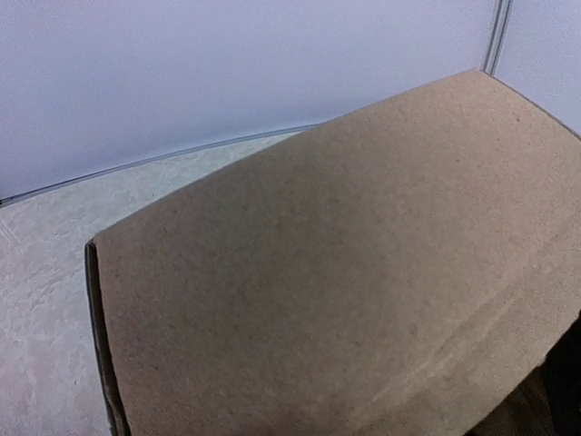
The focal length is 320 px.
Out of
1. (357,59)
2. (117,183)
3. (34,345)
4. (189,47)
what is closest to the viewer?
(34,345)

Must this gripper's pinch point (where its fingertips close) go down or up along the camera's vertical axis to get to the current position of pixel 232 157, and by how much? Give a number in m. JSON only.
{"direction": "up", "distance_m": 0.156}

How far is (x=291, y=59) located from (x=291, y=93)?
6.9cm

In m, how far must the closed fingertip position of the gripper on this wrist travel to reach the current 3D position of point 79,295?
0.385

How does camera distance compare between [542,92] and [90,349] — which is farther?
[542,92]

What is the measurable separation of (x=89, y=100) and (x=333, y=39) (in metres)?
0.446

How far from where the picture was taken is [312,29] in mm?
491

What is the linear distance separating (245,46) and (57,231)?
1.430 feet

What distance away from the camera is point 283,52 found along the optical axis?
0.510m

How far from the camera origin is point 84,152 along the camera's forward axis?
20.27 inches

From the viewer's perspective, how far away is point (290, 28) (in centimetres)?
48.0

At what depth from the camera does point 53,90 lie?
0.408m

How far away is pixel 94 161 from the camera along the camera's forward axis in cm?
53.6

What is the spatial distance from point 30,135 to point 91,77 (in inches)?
6.83

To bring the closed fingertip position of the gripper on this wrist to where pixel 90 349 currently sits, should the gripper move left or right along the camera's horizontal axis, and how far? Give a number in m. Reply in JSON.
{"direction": "left", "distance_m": 0.238}

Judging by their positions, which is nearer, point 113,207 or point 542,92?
point 113,207

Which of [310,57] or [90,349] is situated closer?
[90,349]

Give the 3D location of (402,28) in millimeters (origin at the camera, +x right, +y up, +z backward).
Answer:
(218, 373, -529)

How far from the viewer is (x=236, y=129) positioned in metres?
0.597

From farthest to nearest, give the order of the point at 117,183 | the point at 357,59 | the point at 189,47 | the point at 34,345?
the point at 357,59
the point at 117,183
the point at 189,47
the point at 34,345

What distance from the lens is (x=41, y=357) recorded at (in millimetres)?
286

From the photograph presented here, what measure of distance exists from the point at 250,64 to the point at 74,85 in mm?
308

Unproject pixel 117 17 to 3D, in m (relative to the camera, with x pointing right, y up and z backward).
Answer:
(-0.266, 0.308, -0.374)

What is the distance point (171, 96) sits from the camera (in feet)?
1.658

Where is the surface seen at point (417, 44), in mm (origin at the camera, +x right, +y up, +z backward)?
(260, 361, -562)

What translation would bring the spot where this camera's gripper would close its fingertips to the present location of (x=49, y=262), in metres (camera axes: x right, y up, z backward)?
(-0.366, -0.015, -0.291)

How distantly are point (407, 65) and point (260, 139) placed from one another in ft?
1.144
